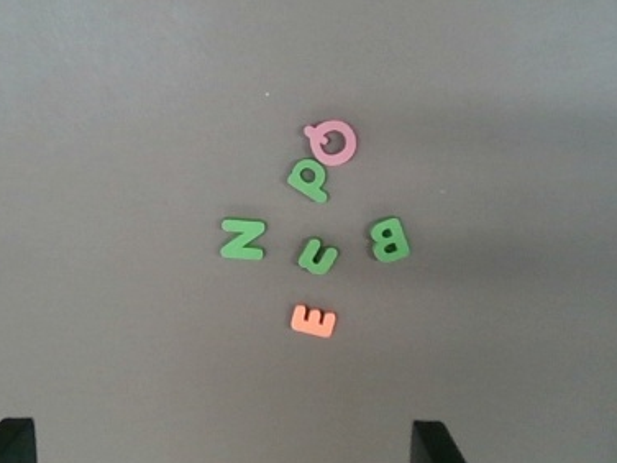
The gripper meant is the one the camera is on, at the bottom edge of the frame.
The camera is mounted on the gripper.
[request] How much left-right adjustment before the fingers are lined up with the green letter at pixel (391, 248)? Tell me briefly.
[reply] 10.6 cm right, roughly.
[request] What's the along-axis gap between the gripper tips and the green letter at pixel (391, 248)? Tell me briefly.
[reply] It's 31.6 cm.
[request] how far is the orange letter at pixel (314, 322) in front of gripper along the direction its pointing
Tell me briefly.
[reply] The orange letter at pixel (314, 322): 32.1 cm.
[request] How far do I shift left or right to line up with the orange letter at pixel (314, 322)? Tell me briefly.
[reply] From here, 4.9 cm right.
